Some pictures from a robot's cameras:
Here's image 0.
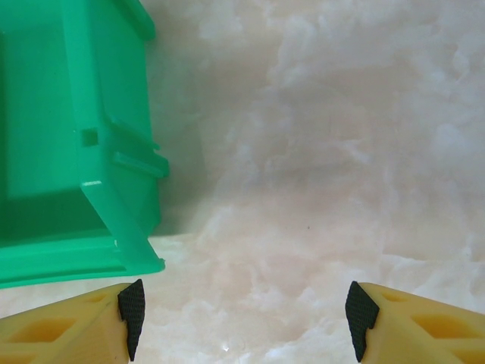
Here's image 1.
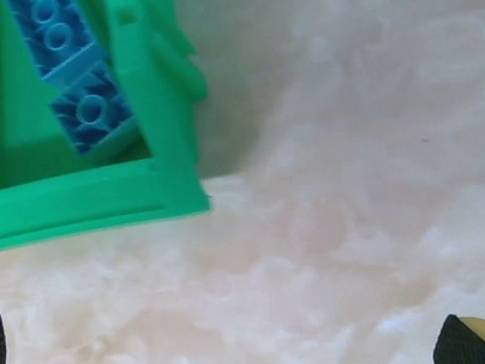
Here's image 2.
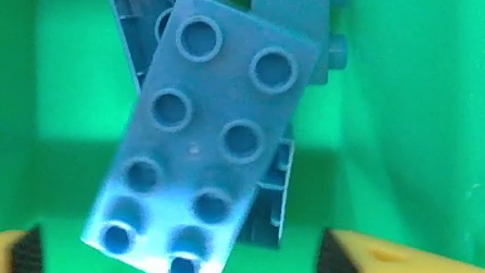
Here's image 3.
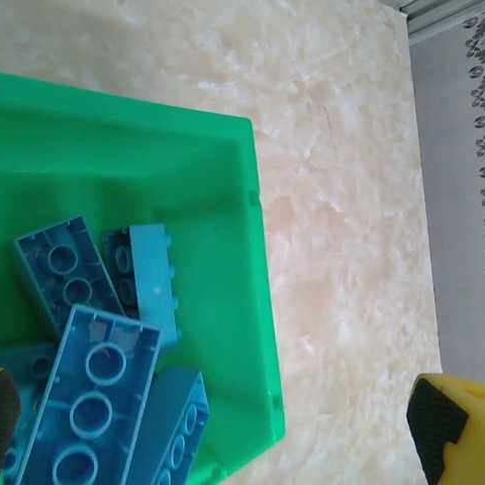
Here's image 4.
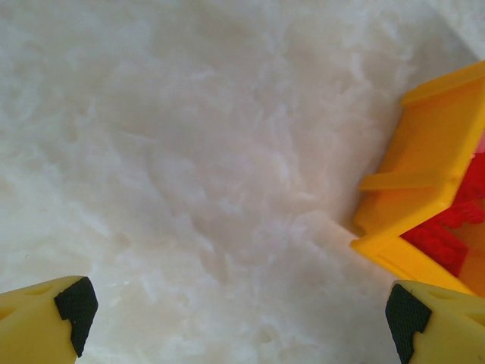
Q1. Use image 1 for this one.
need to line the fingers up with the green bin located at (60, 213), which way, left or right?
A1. left

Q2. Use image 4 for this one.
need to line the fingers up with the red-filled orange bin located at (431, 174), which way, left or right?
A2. right

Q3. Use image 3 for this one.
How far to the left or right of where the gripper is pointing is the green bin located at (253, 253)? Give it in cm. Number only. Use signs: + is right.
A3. 1.8

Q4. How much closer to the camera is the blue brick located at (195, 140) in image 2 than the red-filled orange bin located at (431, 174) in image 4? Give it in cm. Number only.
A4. 7.7

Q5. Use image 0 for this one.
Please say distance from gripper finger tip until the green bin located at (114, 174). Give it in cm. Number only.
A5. 6.6

